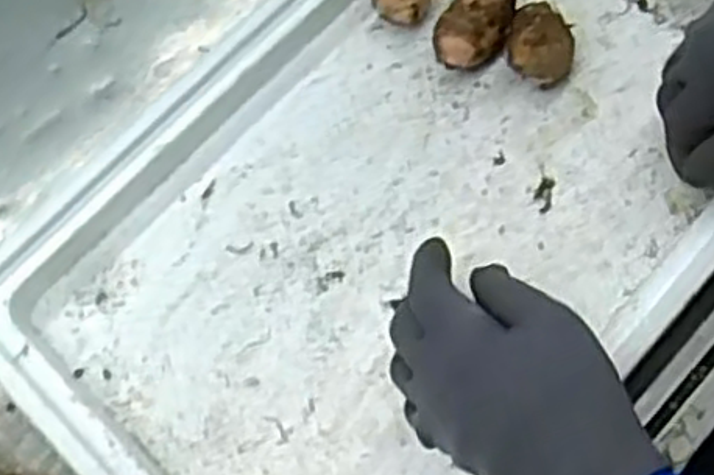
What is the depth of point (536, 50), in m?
0.60
